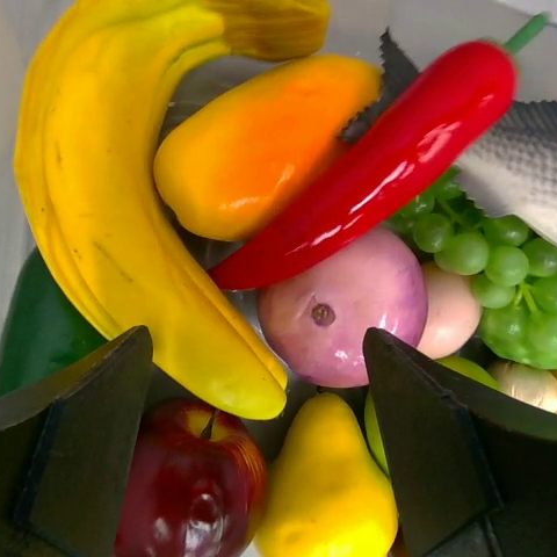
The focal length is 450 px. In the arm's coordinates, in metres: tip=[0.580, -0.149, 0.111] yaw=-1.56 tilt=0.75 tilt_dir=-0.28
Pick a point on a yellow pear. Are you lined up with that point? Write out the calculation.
Yellow pear: at (328, 487)
Spot straight below the gripper: (241, 319)
Error right in the picture ≈ 0.045 m
Error up in the picture ≈ -0.087 m
Picture right, in the arm's axes = (cos(yaw), sin(yaw)) = (cos(-1.56), sin(-1.56)) = (0.011, -1.000)
Picture up, in the arm's axes = (-sin(yaw), cos(yaw)) = (1.000, 0.011)
Move = error right × picture right + error up × picture up = 0.045 × (0.011, -1.000) + (-0.087) × (1.000, 0.011) = (-0.087, -0.046) m
Target = tip + move = (0.580, -0.149) + (-0.087, -0.046) = (0.493, -0.195) m
Distance to move = √((-0.087)² + (-0.046)²) = 0.098 m
Lined up (within 0.02 m)? 0.098 ≥ 0.02, so no
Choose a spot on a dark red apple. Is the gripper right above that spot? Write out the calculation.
Dark red apple: at (189, 487)
Spot straight below the gripper: (241, 319)
Error right in the picture ≈ -0.022 m
Error up in the picture ≈ -0.068 m
Picture right, in the arm's axes = (cos(yaw), sin(yaw)) = (cos(-1.56), sin(-1.56)) = (0.011, -1.000)
Picture up, in the arm's axes = (-sin(yaw), cos(yaw)) = (1.000, 0.011)
Move = error right × picture right + error up × picture up = -0.022 × (0.011, -1.000) + (-0.068) × (1.000, 0.011) = (-0.068, 0.021) m
Target = tip + move = (0.580, -0.149) + (-0.068, 0.021) = (0.512, -0.128) m
Distance to move = √((-0.068)² + 0.021²) = 0.071 m
Lined up (within 0.02 m)? 0.071 ≥ 0.02, so no
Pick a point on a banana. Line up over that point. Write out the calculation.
Banana: at (91, 209)
Spot straight below the gripper: (241, 319)
Error right in the picture ≈ -0.053 m
Error up in the picture ≈ 0.043 m
Picture right, in the arm's axes = (cos(yaw), sin(yaw)) = (cos(-1.56), sin(-1.56)) = (0.011, -1.000)
Picture up, in the arm's axes = (-sin(yaw), cos(yaw)) = (1.000, 0.011)
Move = error right × picture right + error up × picture up = -0.053 × (0.011, -1.000) + 0.043 × (1.000, 0.011) = (0.042, 0.053) m
Target = tip + move = (0.580, -0.149) + (0.042, 0.053) = (0.622, -0.096) m
Distance to move = √(0.042² + 0.053²) = 0.068 m
Lined up before the move (within 0.02 m)? 0.068 ≥ 0.02, so no
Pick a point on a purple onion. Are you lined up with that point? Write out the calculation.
Purple onion: at (340, 304)
Spot straight below the gripper: (241, 319)
Error right in the picture ≈ 0.043 m
Error up in the picture ≈ 0.004 m
Picture right, in the arm's axes = (cos(yaw), sin(yaw)) = (cos(-1.56), sin(-1.56)) = (0.011, -1.000)
Picture up, in the arm's axes = (-sin(yaw), cos(yaw)) = (1.000, 0.011)
Move = error right × picture right + error up × picture up = 0.043 × (0.011, -1.000) + 0.004 × (1.000, 0.011) = (0.004, -0.043) m
Target = tip + move = (0.580, -0.149) + (0.004, -0.043) = (0.584, -0.192) m
Distance to move = √(0.004² + (-0.043)²) = 0.043 m
Lined up (within 0.02 m)? 0.043 ≥ 0.02, so no
